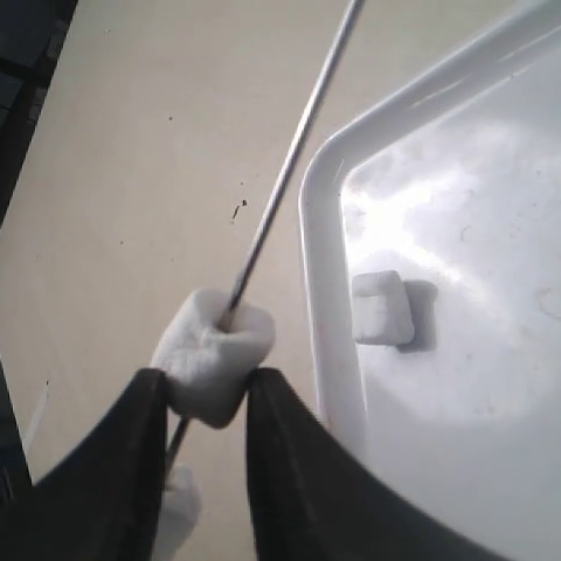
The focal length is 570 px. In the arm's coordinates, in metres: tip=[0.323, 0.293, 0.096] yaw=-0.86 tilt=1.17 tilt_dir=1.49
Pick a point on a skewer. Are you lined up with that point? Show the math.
Skewer: at (302, 140)
Where the gripper would land if lowered vertically: (503, 433)
Error right in the picture ~ -0.078 m
Error up in the picture ~ 0.141 m
Picture right, in the arm's axes = (cos(yaw), sin(yaw)) = (cos(-0.86), sin(-0.86)) = (0.652, -0.758)
Picture up, in the arm's axes = (-sin(yaw), cos(yaw)) = (0.758, 0.652)
Move = error right * picture right + error up * picture up = -0.078 * (0.652, -0.758) + 0.141 * (0.758, 0.652) = (0.056, 0.151) m
Goal = tip + move = (0.323, 0.293) + (0.056, 0.151) = (0.379, 0.444) m
Distance to move = sqrt(0.056**2 + 0.151**2) = 0.161 m
Lined up (within 0.02 m)? 0.161 >= 0.02, so no
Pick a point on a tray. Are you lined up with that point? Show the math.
Tray: at (321, 234)
Where the gripper would land if lowered vertically: (503, 433)
Error right in the picture ~ -0.067 m
Error up in the picture ~ 0.086 m
Picture right, in the arm's axes = (cos(yaw), sin(yaw)) = (cos(-0.86), sin(-0.86)) = (0.652, -0.758)
Picture up, in the arm's axes = (-sin(yaw), cos(yaw)) = (0.758, 0.652)
Move = error right * picture right + error up * picture up = -0.067 * (0.652, -0.758) + 0.086 * (0.758, 0.652) = (0.022, 0.107) m
Goal = tip + move = (0.323, 0.293) + (0.022, 0.107) = (0.345, 0.400) m
Distance to move = sqrt(0.022**2 + 0.107**2) = 0.109 m
Lined up (within 0.02 m)? 0.109 >= 0.02, so no
